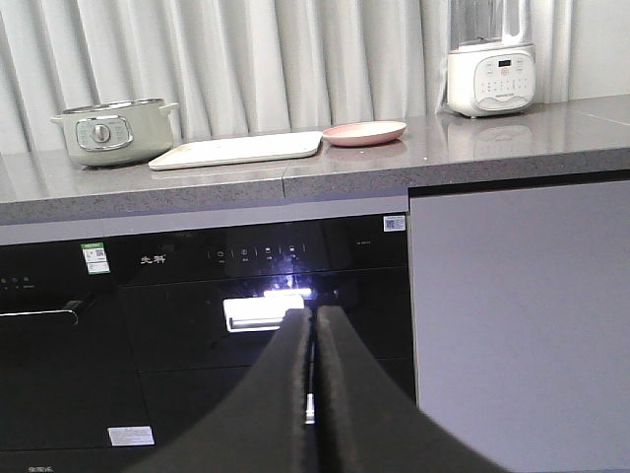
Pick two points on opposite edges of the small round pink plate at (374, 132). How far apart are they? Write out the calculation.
Actual span ~ 17.8 cm
Opposite edges: (324, 138), (403, 130)
Span in the image = sqrt((403 - 324)**2 + (138 - 130)**2) = 79 px
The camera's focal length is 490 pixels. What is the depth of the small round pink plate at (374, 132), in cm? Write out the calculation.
Depth = focal length * actual span / span in the image = 490 * 17.8 / 79 = 110.4 cm
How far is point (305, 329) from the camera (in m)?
0.102
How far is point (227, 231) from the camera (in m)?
0.945
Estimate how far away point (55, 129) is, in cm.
156.4
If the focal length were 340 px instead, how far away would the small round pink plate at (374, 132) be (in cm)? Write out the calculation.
Depth = focal length * actual span / span in the image = 340 * 17.8 / 79 = 76.6 cm
